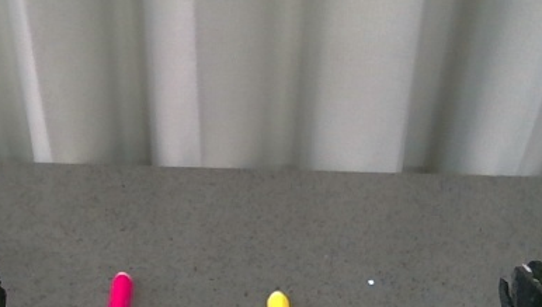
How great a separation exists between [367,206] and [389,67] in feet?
0.427

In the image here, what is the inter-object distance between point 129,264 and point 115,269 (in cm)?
1.3

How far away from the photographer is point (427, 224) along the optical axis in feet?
1.933

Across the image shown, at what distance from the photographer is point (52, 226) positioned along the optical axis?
0.552 meters

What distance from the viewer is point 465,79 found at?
663mm

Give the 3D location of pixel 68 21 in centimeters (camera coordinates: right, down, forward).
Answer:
(-18.5, -12.1, 56.6)

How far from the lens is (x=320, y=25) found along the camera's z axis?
60.6 centimetres

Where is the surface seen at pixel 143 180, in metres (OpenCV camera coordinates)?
(-0.127, 0.027, 0.633)

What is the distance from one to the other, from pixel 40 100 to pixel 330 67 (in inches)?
10.99

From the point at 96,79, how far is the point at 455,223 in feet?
1.182

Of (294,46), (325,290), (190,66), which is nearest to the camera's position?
(325,290)

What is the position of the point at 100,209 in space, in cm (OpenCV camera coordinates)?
(-15.8, 5.2, 58.1)

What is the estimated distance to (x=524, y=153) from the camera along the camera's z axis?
0.662m

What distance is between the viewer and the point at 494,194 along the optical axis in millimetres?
645

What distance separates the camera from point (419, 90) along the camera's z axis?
2.112 feet

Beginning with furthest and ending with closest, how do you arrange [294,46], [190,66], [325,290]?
[294,46] > [190,66] > [325,290]

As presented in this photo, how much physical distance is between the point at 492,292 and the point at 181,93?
317 mm

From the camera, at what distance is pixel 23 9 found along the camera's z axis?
1.757 feet

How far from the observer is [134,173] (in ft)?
2.122

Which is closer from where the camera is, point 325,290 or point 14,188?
point 325,290

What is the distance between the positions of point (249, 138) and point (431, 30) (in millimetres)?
204

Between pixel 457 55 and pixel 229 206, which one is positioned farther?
pixel 457 55
